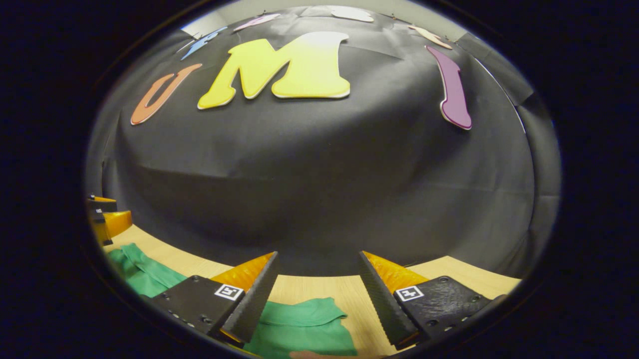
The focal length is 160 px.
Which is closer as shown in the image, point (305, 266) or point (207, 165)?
point (207, 165)

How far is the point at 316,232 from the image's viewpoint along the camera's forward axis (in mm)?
260

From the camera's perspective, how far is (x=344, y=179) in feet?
0.827

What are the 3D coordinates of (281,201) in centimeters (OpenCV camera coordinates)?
(-6.4, 3.0, 25.0)

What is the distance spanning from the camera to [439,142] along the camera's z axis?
24.8cm

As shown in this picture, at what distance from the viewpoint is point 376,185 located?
0.256m

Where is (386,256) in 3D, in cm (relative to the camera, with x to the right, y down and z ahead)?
(12.9, 16.4, 27.1)

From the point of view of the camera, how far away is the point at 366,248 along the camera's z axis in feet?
0.877

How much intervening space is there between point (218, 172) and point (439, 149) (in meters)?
0.420

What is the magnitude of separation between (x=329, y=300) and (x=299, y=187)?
0.689 feet

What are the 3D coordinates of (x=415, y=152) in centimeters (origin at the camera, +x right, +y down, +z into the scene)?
(17.2, -6.6, 25.1)

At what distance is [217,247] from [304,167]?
255mm

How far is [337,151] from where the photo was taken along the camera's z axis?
9.65 inches

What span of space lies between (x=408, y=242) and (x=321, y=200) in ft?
0.667

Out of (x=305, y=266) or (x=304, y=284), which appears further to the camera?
(x=305, y=266)

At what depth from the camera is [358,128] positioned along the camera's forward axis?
0.241m

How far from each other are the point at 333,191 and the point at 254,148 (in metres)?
0.150

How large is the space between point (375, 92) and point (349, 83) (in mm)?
52

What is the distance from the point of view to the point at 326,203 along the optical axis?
25.5 cm

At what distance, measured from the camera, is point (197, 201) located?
9.25 inches
